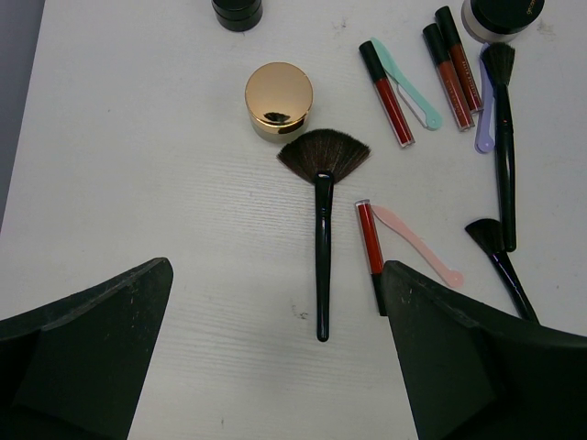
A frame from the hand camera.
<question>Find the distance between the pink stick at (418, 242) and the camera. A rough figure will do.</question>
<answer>Approx. 32 cm.</answer>
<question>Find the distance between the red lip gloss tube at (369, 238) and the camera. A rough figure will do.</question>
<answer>Approx. 31 cm.</answer>
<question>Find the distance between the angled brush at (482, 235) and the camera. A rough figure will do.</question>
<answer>Approx. 32 cm.</answer>
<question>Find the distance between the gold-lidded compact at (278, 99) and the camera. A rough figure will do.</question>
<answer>Approx. 29 cm.</answer>
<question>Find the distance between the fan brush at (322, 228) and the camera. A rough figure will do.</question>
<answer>Approx. 31 cm.</answer>
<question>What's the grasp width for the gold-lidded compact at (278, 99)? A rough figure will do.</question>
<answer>Approx. 5 cm.</answer>
